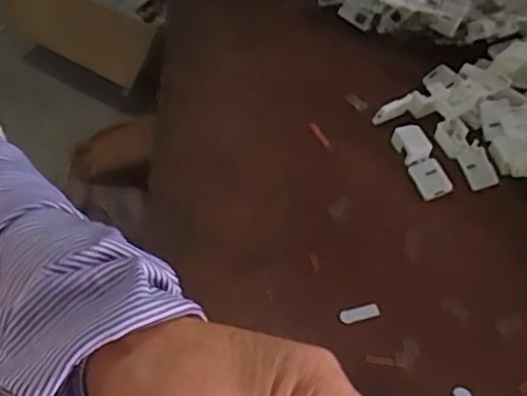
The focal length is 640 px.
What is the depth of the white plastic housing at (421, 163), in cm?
42.7
